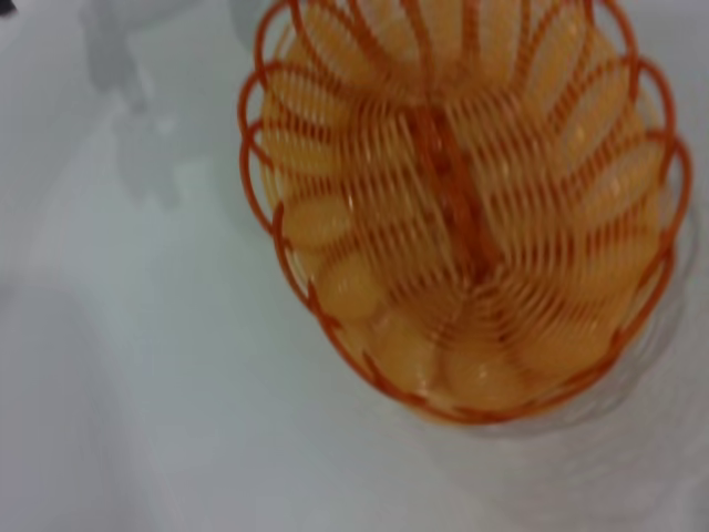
How far away does the yellow basket seen at [465, 212] sit from the point where this was shot?
25.7 cm

Quick one: depth of the point at [228, 54]?
32.7 cm

what is distance of the point at [181, 499] to the camera
26.2 cm

Depth estimate for the point at [315, 473], please.
25.7 cm

